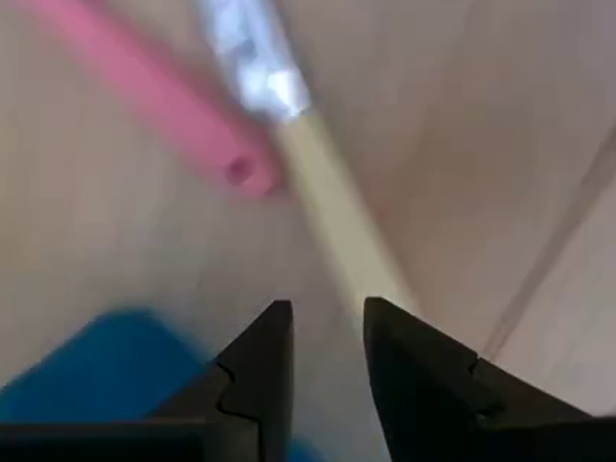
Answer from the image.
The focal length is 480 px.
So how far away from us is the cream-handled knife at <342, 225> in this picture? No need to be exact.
Roughly 145 mm
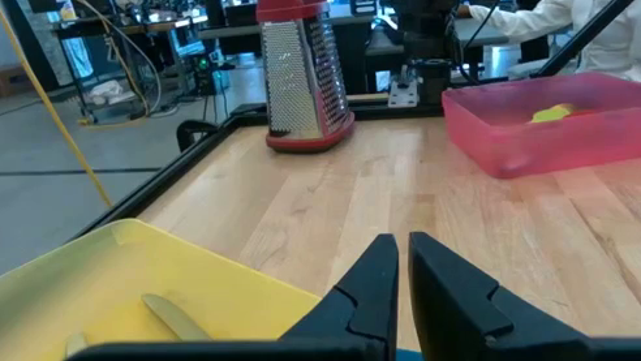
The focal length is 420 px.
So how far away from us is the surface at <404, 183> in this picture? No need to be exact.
Roughly 504 mm
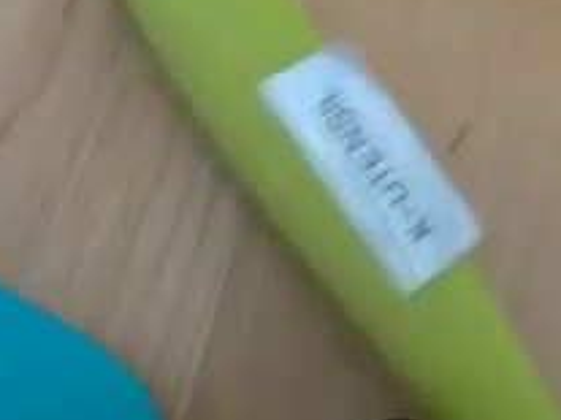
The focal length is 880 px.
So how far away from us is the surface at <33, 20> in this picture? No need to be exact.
Roughly 102 mm
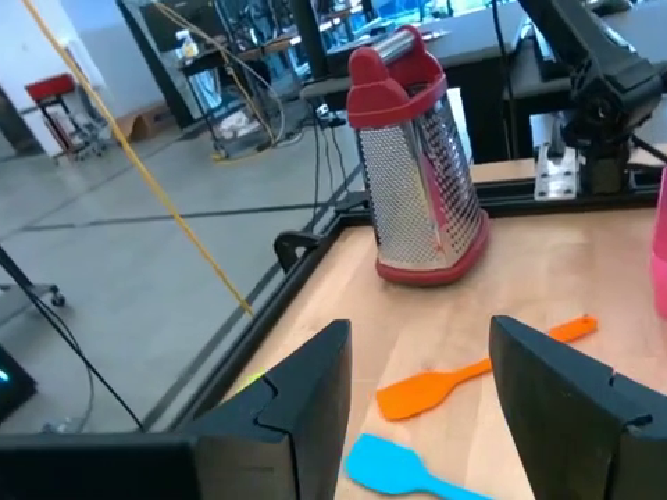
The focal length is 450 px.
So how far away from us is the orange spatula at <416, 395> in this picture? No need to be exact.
Roughly 381 mm
